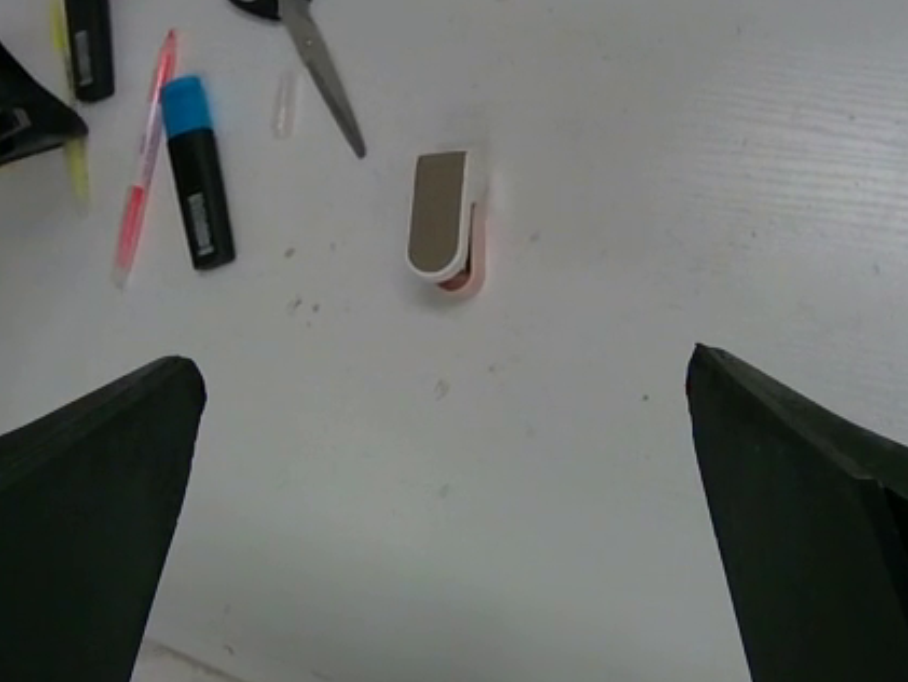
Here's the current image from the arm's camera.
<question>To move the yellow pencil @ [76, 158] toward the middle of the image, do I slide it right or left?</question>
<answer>Right</answer>
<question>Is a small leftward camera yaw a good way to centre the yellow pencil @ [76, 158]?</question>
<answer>Yes</answer>
